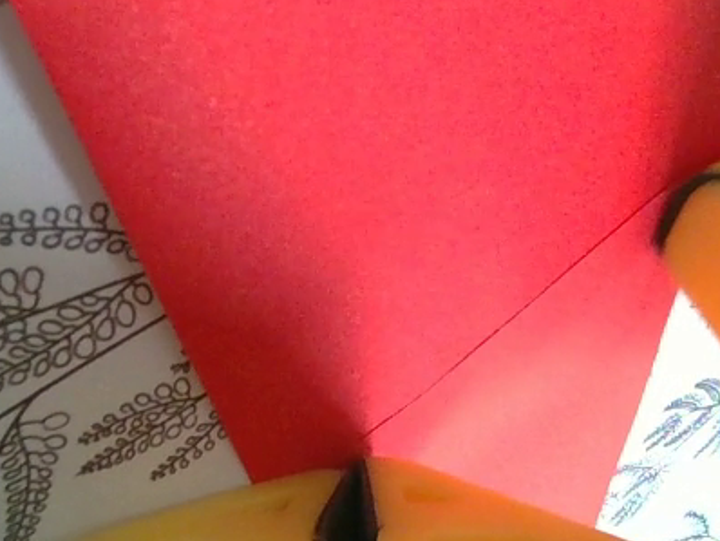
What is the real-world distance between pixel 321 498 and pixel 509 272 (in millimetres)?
38

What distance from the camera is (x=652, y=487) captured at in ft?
0.496

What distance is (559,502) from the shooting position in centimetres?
12.8

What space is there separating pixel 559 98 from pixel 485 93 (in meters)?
0.013

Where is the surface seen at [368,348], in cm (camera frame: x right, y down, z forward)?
(0.1, 0.9, 8.4)

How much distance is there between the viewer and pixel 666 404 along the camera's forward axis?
0.458ft

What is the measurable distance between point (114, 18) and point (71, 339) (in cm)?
2.8

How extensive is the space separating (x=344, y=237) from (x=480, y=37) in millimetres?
26

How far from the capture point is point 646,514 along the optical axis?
156 millimetres

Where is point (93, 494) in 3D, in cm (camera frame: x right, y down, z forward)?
(-2.7, 2.3, 7.1)

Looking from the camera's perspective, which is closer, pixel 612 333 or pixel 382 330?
pixel 382 330

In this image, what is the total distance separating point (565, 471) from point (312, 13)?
0.093 metres

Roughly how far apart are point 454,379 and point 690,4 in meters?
0.059

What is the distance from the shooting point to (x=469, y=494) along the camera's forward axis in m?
0.079

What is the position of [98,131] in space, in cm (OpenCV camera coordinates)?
(-2.1, -1.1, 5.6)

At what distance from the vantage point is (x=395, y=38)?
69 millimetres

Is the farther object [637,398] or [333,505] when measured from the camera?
[637,398]

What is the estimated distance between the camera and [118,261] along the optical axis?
6.2cm

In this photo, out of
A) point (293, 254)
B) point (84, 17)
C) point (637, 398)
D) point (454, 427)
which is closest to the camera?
point (84, 17)

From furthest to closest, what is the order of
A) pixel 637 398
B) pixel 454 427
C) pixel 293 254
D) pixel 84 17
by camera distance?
1. pixel 637 398
2. pixel 454 427
3. pixel 293 254
4. pixel 84 17

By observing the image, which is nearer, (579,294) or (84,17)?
(84,17)

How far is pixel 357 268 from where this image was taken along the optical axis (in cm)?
7.8

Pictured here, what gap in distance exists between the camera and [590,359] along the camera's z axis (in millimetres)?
115
